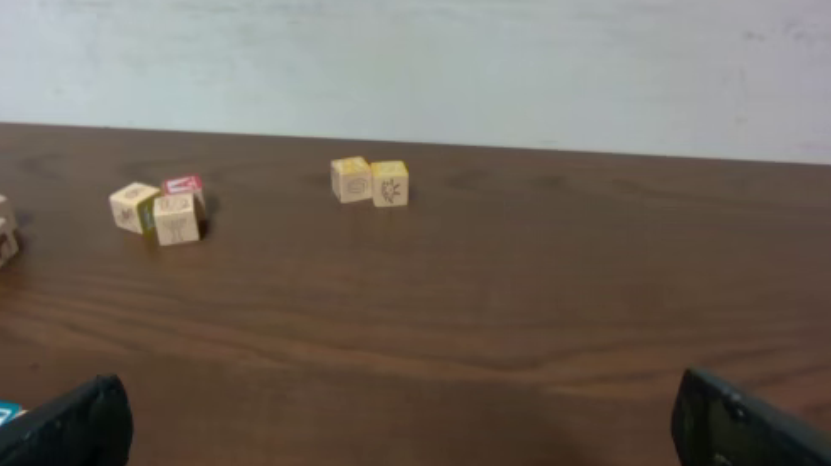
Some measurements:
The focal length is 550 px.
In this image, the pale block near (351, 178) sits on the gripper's left.
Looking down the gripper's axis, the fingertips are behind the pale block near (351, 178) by 38.2 cm.
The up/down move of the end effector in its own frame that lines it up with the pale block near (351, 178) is 9.8 cm down.
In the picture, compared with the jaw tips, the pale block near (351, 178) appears higher.
